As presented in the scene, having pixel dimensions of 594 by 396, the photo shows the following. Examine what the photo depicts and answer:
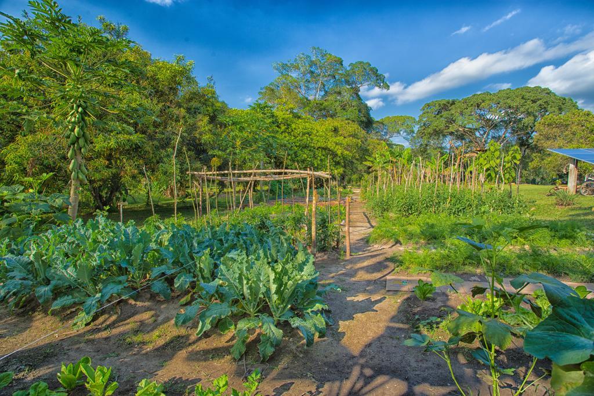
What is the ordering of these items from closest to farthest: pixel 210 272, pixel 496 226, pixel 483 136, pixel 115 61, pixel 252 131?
1. pixel 496 226
2. pixel 210 272
3. pixel 115 61
4. pixel 252 131
5. pixel 483 136

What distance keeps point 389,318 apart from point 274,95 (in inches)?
1141

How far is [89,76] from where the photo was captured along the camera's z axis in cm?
411

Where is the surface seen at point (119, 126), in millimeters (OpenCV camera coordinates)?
(-3433, -1389, 5621)

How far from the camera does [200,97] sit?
552 inches

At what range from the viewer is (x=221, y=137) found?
498 inches

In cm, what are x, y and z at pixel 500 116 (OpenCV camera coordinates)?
(2001, -803, 2856)

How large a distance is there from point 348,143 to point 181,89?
12.7 meters

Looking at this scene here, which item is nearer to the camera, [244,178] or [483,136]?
[244,178]

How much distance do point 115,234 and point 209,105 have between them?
11948 mm

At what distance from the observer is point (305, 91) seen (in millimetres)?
32062

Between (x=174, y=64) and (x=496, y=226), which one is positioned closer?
(x=496, y=226)

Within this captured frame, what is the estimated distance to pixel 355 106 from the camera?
102ft

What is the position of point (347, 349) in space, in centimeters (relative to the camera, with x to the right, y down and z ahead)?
(43, 129, 248)

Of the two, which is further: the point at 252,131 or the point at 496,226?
the point at 252,131

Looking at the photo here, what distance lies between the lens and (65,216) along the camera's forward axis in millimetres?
4336

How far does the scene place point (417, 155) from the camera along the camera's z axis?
35219 mm

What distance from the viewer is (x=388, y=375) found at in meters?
2.12

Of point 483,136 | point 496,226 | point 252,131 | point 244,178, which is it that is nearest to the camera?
point 496,226

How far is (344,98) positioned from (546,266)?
30.2 meters

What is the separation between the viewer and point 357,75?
34.0 metres

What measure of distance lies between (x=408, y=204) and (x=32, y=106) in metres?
10.9

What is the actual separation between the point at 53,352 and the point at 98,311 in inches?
20.1
